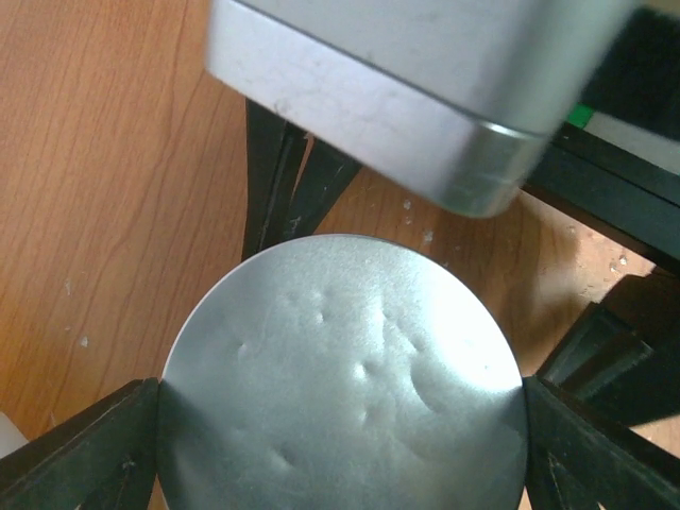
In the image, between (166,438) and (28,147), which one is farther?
(28,147)

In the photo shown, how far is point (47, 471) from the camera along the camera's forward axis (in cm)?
6.1

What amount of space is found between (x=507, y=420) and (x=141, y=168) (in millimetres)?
170

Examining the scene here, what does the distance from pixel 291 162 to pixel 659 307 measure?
98mm

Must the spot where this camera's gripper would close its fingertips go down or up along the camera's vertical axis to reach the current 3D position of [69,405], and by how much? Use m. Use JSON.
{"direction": "down", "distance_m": 0.024}

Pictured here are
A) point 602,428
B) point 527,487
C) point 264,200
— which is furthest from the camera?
point 264,200

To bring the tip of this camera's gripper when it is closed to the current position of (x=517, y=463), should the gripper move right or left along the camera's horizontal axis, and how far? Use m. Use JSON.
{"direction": "right", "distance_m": 0.037}

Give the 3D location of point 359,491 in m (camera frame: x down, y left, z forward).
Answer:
(0.049, -0.005, 0.086)

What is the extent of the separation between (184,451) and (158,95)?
0.524 feet

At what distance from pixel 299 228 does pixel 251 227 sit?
24mm

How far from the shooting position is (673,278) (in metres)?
0.095

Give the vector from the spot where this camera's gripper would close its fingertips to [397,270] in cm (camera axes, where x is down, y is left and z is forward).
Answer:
(-3.1, -1.4, 0.2)

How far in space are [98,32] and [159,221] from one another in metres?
0.105

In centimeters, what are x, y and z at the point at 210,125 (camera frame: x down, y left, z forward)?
(-5.8, 5.5, 18.3)

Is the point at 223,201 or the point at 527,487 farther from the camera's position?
the point at 223,201

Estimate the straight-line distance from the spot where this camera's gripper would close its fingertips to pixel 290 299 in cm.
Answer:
2.7

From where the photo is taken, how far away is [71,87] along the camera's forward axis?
19.4 cm

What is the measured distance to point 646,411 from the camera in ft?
0.310

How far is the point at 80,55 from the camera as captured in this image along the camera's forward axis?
0.197m

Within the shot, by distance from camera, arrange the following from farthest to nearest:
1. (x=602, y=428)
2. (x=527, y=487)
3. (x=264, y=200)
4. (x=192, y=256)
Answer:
(x=192, y=256)
(x=264, y=200)
(x=527, y=487)
(x=602, y=428)

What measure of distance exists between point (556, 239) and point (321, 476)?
125mm

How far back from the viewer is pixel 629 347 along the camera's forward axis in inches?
3.66

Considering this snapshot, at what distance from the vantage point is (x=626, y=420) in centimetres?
9.7

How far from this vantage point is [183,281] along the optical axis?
6.63 inches

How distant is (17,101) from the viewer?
194 millimetres

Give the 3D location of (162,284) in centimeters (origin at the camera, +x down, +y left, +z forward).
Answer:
(1.1, 7.1, 16.9)
